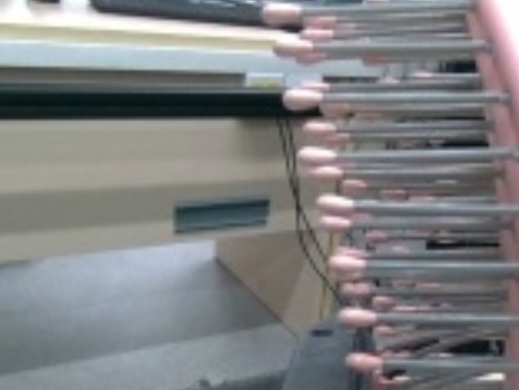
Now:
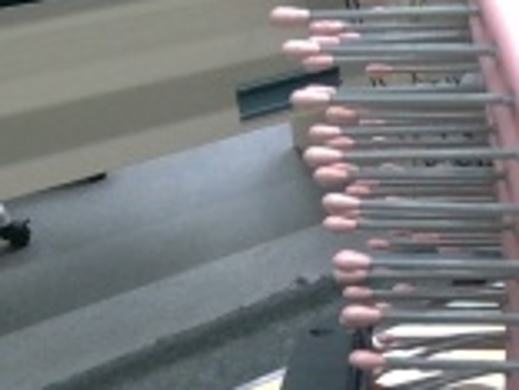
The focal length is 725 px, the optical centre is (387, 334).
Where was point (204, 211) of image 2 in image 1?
[120, 304]
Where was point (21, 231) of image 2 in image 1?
out of view
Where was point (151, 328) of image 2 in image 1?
out of view
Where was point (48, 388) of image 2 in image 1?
out of view
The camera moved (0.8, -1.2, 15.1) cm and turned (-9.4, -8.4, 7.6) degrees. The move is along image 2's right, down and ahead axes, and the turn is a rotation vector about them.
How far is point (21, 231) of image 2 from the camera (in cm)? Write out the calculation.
In image 1: out of view, so can't triangulate
Estimated depth ≈ 164.3 cm
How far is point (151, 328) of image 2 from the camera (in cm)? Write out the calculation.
In image 1: out of view, so can't triangulate
Estimated depth ≈ 141.0 cm
